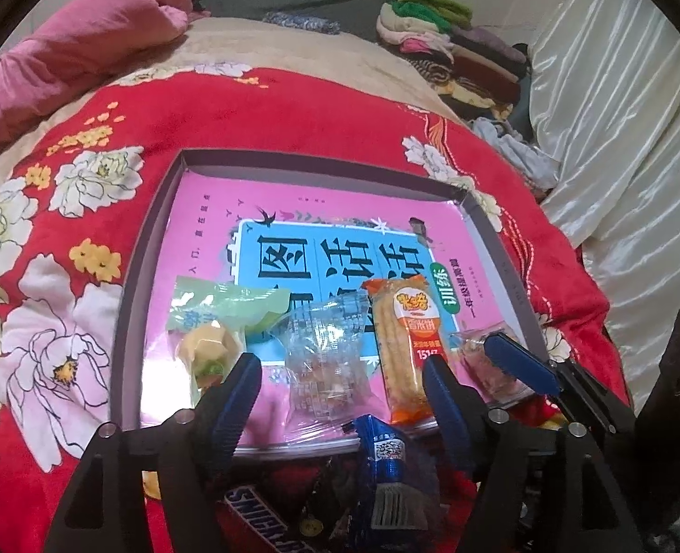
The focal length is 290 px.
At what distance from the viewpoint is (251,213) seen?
0.724 ft

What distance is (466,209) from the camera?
0.969ft

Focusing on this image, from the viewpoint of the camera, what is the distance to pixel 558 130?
45.34 inches

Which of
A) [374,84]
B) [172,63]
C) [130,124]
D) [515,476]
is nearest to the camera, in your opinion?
[515,476]

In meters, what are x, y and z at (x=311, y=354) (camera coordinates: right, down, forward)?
(-0.014, 0.037, 0.134)

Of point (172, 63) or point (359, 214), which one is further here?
point (172, 63)

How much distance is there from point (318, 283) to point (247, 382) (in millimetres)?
113

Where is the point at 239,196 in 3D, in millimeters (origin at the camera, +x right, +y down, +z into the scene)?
(-85, -68, 226)

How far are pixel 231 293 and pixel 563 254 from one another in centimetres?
42.2

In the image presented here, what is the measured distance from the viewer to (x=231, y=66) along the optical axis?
402 mm

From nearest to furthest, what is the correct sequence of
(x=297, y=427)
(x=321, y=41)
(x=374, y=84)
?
(x=297, y=427)
(x=374, y=84)
(x=321, y=41)

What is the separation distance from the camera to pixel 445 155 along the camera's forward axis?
428 millimetres

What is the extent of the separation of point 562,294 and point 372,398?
27.8 centimetres

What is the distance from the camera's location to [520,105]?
1.262 metres

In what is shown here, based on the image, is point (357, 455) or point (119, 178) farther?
point (119, 178)

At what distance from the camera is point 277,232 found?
219 millimetres

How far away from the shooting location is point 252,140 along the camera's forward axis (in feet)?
0.937

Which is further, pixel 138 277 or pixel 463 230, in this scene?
pixel 463 230

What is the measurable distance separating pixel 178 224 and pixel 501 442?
228mm

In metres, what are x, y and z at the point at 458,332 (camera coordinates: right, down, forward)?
(0.094, 0.044, 0.213)

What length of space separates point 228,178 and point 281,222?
0.223 ft

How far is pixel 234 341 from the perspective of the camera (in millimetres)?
139

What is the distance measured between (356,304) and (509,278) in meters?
0.158
